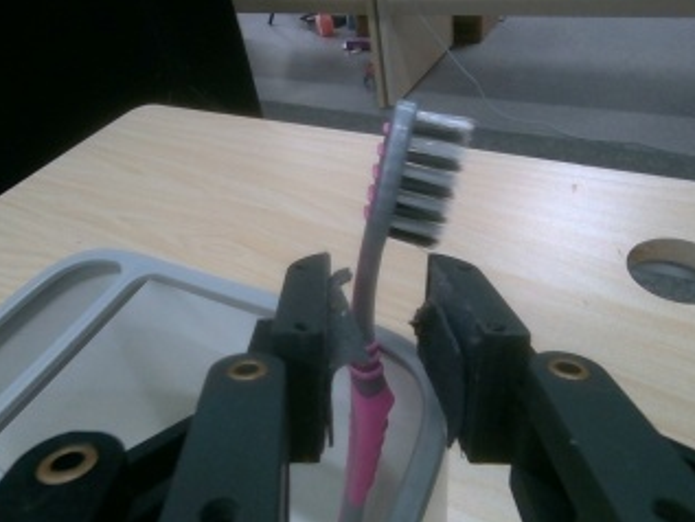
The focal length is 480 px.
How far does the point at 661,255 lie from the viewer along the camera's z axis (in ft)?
0.934

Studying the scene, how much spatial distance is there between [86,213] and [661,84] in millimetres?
1778

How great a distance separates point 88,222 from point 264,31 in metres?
2.374

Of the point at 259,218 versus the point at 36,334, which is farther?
the point at 259,218

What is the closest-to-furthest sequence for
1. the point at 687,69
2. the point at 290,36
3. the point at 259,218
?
the point at 259,218, the point at 687,69, the point at 290,36

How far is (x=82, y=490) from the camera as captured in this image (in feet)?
0.167

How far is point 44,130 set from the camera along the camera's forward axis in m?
0.925

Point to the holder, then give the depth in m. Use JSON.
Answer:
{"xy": [14, 360], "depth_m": 0.155}

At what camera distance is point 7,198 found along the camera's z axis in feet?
1.448

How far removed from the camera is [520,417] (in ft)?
0.240

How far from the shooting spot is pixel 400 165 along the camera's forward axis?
80 millimetres

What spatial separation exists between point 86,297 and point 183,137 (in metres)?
0.337

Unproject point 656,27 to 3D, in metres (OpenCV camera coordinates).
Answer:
(1.185, -0.896, 1.846)

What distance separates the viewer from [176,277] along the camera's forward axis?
15.5 cm

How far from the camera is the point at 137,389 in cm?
18.8

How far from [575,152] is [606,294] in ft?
4.180

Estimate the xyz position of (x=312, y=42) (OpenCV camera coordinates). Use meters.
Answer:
(-0.166, -1.029, 2.237)

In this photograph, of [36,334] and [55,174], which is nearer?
[36,334]
